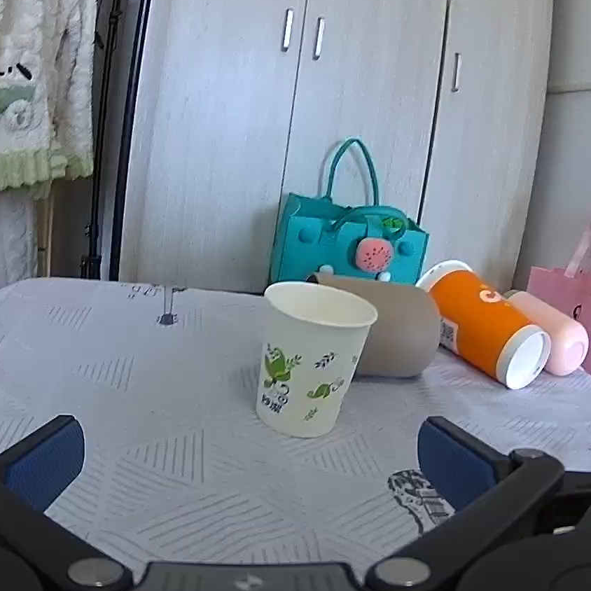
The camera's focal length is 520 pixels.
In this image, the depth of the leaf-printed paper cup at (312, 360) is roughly 0.284 m.
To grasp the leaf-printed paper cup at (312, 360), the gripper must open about 0.056 m.
